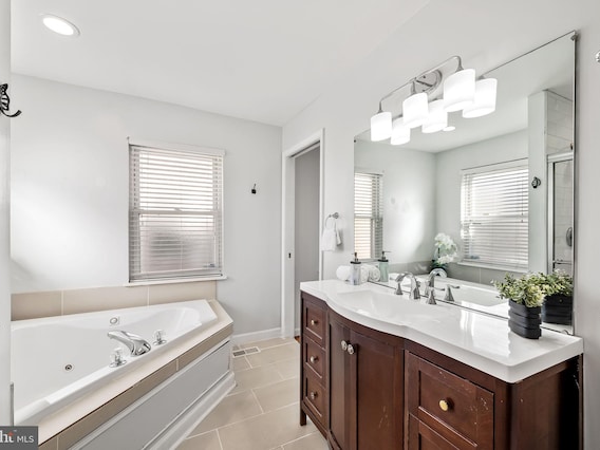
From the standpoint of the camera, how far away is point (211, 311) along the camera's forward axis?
2.64 metres

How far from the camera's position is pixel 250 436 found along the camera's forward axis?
178 centimetres

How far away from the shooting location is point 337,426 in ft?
4.88

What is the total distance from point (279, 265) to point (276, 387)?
1423mm

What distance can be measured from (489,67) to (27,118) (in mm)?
3394

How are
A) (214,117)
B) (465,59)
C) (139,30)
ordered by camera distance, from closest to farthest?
1. (465,59)
2. (139,30)
3. (214,117)

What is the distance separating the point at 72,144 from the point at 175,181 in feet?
2.93

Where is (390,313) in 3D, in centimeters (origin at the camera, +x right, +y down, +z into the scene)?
(51, 49, 154)

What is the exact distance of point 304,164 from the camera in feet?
11.7

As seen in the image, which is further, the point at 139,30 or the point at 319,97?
the point at 319,97

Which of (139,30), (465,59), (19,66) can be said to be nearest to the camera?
(465,59)

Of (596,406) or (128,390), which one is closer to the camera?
(596,406)

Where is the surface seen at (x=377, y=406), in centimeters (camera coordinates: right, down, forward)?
(34, 79, 120)

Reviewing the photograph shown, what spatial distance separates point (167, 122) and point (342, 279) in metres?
2.39

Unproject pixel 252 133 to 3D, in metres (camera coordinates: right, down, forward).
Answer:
(-0.56, -1.09, 3.32)

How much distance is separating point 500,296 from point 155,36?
246 centimetres

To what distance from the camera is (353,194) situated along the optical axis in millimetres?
2155

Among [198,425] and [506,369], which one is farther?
[198,425]

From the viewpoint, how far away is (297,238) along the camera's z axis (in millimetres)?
3546

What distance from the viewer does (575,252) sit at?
100 cm

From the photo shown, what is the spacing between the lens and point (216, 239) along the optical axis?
3.15 meters

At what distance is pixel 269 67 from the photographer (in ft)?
7.28

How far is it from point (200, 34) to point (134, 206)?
68.7 inches
